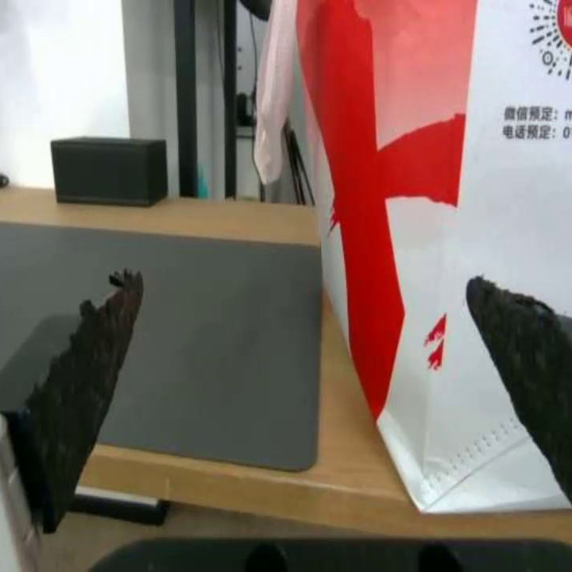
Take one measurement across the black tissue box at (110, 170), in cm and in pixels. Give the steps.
True size ≈ 22.6 cm
Endpoints: (53, 168), (166, 173)
Size in the image = √((166 - 53)² + (173 - 168)²) = 113 px
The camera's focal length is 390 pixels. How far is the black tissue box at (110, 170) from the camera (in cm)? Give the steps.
Depth = focal length × true size / size in the image = 390 × 22.6 / 113 = 78.0 cm
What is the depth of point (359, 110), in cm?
21.2
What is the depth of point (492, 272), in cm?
20.0
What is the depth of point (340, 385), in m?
0.342
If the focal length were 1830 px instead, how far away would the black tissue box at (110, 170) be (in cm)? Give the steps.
Depth = focal length × true size / size in the image = 1830 × 22.6 / 113 = 366.0 cm
